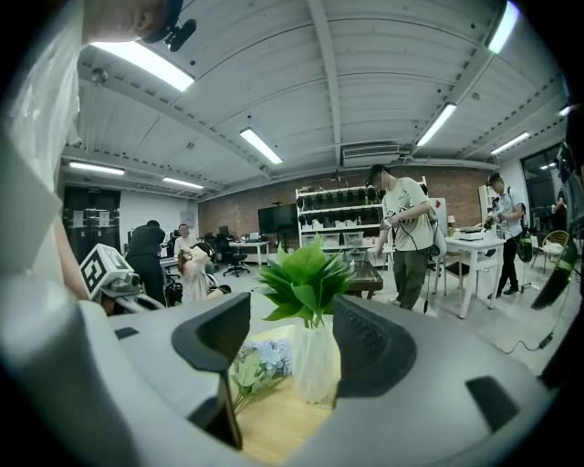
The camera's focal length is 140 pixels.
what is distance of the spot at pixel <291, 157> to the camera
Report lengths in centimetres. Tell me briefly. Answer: The z-distance from the camera to the spot at pixel <291, 157> is 316.8 centimetres.
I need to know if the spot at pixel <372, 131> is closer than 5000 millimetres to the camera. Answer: yep
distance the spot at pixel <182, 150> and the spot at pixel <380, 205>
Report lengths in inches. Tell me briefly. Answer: The distance from the spot at pixel <182, 150> to the spot at pixel <380, 205> is 170.5 inches.
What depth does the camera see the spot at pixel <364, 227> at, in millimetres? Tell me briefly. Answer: The distance between the lens and the spot at pixel <364, 227> is 2779 millimetres.
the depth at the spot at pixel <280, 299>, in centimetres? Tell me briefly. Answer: The camera sees the spot at pixel <280, 299> at a depth of 17.0 centimetres.
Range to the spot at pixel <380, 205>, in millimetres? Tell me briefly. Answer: The depth of the spot at pixel <380, 205> is 2632 millimetres.
